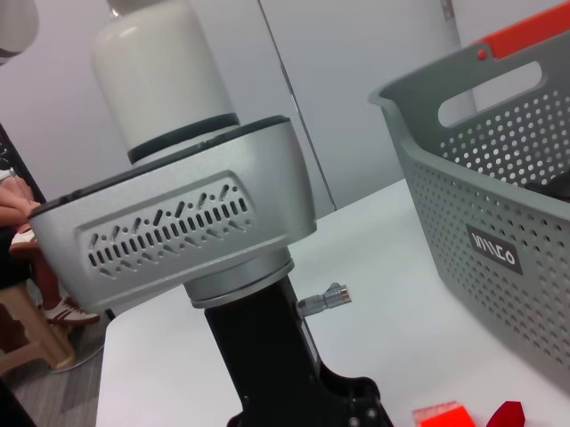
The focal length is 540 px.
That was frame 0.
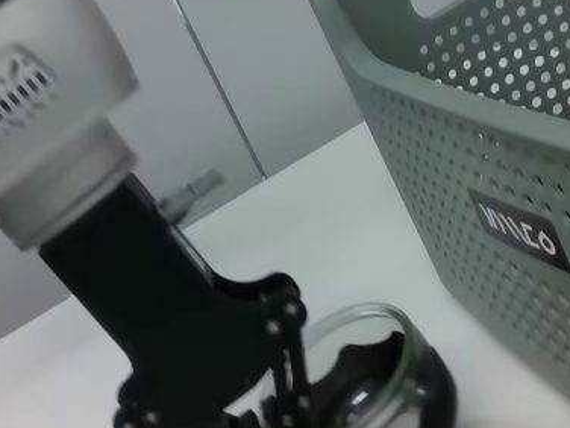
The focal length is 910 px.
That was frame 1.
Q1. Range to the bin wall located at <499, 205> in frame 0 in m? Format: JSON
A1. {"result_m": 0.324}

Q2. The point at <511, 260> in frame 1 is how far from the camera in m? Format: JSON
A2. {"result_m": 0.356}

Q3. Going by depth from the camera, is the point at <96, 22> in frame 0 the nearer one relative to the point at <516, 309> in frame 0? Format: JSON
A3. {"result": false}

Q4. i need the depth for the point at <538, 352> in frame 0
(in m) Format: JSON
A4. {"result_m": 0.360}

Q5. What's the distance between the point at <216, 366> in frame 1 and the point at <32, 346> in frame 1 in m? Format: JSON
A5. {"result_m": 0.362}

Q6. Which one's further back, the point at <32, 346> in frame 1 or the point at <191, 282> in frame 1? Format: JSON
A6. {"result": "point at <32, 346> in frame 1"}

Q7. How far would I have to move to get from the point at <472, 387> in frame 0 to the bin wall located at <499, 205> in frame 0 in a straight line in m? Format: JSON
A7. {"result_m": 0.148}

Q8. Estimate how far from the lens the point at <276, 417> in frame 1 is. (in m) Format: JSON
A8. {"result_m": 0.371}

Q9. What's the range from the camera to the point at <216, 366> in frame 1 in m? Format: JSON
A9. {"result_m": 0.346}

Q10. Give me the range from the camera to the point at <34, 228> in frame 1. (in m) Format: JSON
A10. {"result_m": 0.303}

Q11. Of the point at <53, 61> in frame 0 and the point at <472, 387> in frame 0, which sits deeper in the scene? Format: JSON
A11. {"result": "point at <53, 61> in frame 0"}

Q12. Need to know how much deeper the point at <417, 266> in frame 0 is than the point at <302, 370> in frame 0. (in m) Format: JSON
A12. {"result_m": 0.296}

